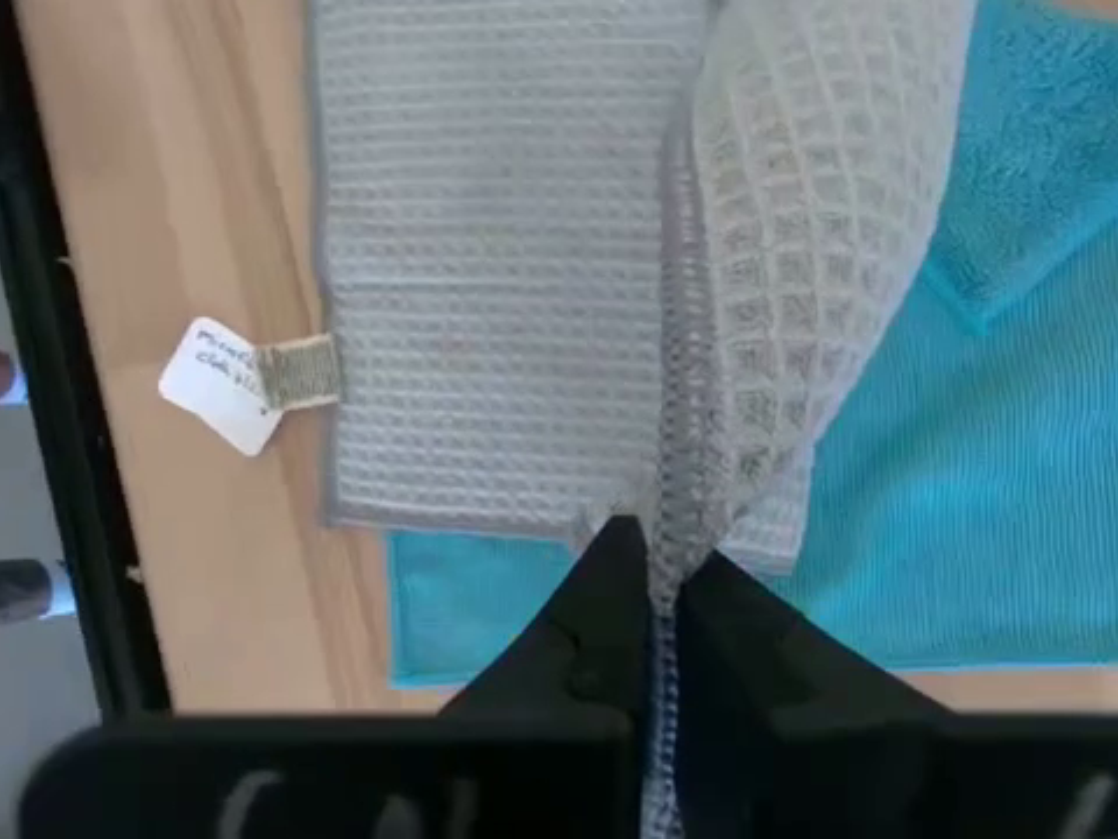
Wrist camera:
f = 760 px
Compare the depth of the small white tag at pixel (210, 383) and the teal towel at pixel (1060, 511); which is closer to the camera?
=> the teal towel
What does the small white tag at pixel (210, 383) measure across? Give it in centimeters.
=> approximately 3.4 cm
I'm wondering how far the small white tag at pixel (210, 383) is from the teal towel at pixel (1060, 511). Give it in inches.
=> approximately 11.8 in
